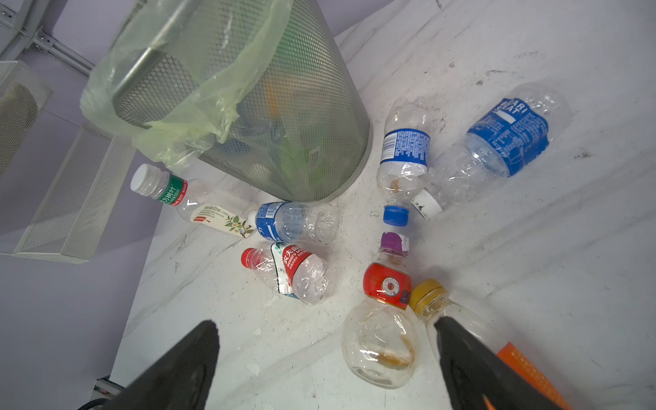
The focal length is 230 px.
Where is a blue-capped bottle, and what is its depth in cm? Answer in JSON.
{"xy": [406, 141], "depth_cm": 28.6}
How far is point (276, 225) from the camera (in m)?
0.34
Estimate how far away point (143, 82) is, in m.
0.15
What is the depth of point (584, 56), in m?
0.27
